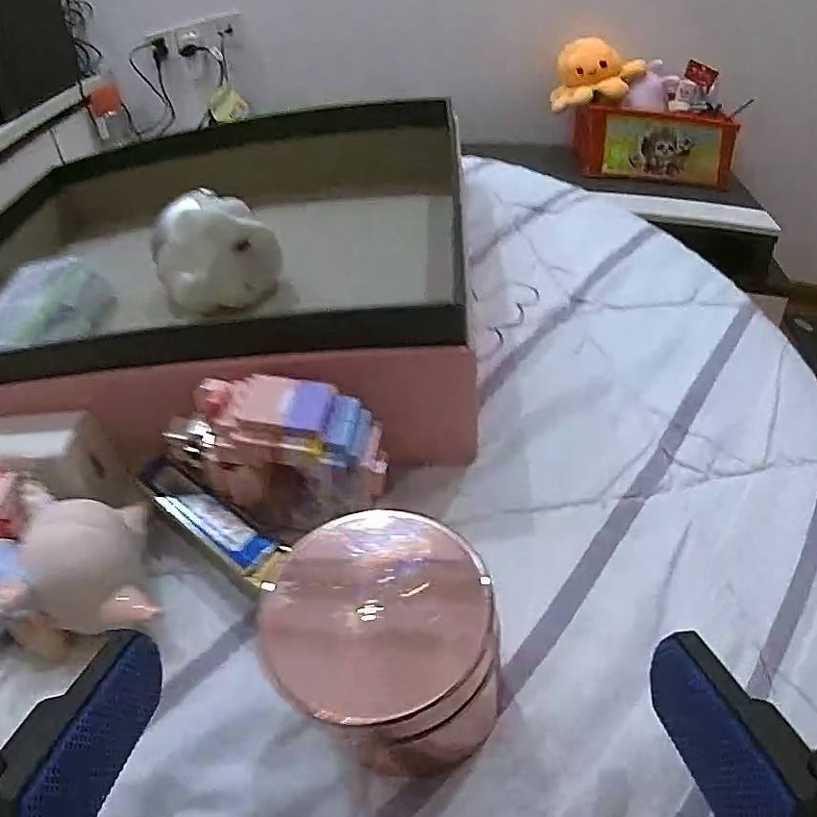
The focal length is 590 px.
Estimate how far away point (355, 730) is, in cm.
9.6
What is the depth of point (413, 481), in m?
0.187
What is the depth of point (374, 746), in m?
0.106
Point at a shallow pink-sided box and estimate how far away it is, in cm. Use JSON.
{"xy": [357, 190], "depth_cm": 33.7}
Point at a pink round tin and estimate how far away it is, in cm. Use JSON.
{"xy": [378, 620], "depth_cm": 10.4}
